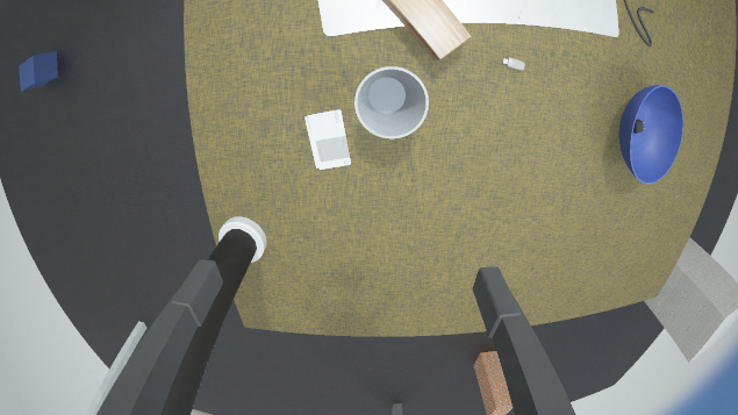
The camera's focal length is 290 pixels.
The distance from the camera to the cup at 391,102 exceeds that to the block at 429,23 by 8.6 cm.
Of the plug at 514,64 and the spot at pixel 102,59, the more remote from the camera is the spot at pixel 102,59.
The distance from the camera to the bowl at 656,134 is 37.5 cm.
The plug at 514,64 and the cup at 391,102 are 19.6 cm apart.
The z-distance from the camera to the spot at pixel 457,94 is 38.6 cm.
